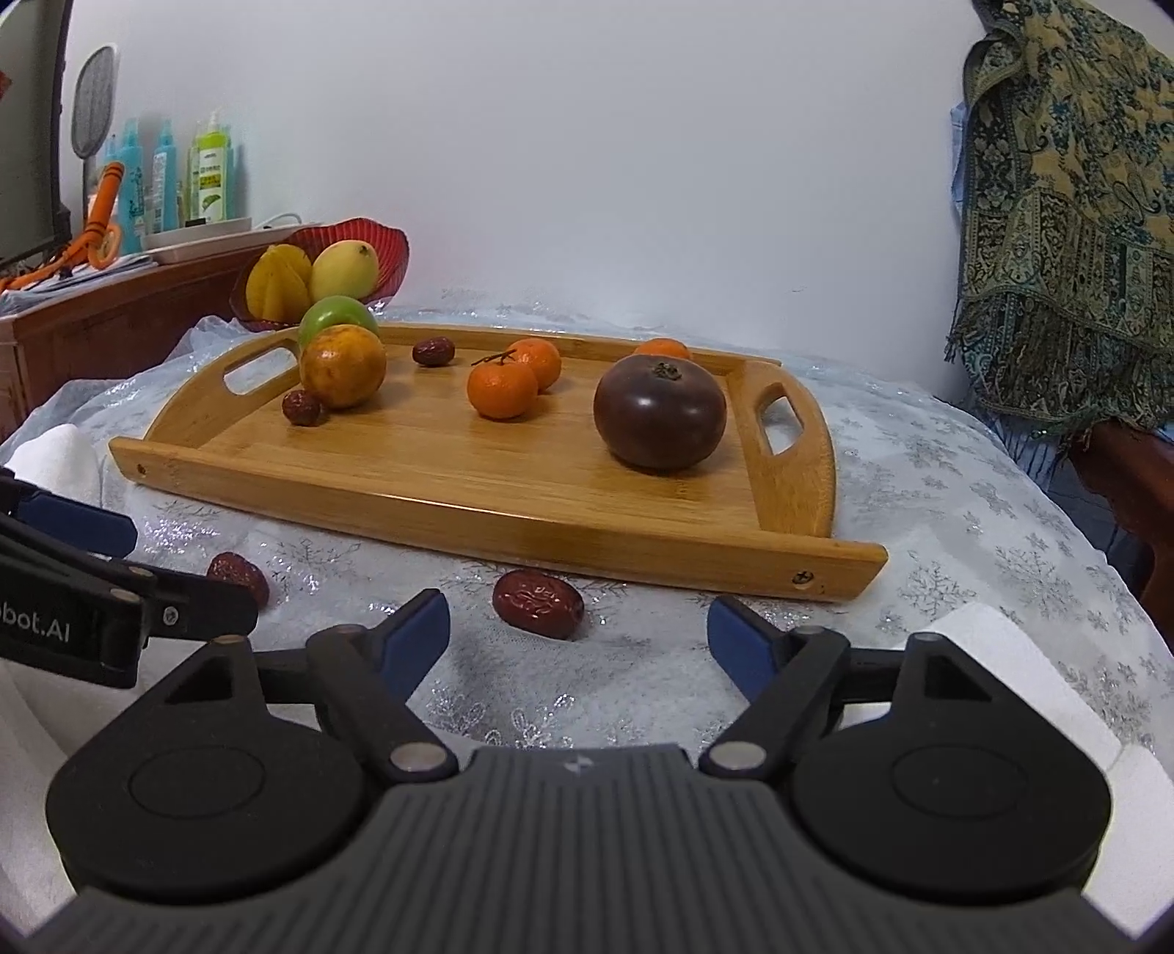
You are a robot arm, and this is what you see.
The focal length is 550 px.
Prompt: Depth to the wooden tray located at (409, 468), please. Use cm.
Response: 25.2 centimeters

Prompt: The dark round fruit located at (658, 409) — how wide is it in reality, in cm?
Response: 6.3 centimeters

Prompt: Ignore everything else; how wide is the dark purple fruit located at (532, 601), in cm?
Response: 1.9 centimeters

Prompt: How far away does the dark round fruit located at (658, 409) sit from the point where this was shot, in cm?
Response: 24.3 centimeters

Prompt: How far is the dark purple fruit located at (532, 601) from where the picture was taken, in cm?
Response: 17.2 centimeters

